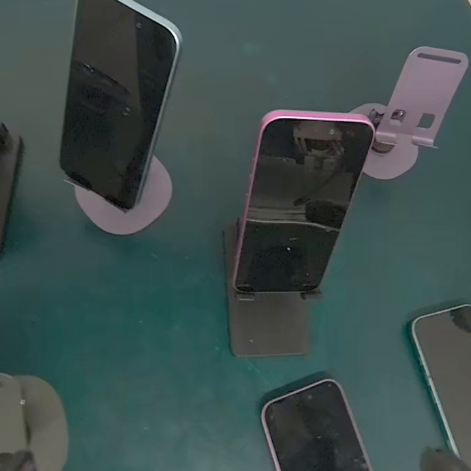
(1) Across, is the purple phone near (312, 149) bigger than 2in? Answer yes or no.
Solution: Yes.
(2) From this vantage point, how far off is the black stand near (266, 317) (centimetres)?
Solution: 39.5cm.
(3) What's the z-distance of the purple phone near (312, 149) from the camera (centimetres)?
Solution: 27.6cm.
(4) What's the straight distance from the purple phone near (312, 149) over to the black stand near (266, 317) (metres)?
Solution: 0.168m.
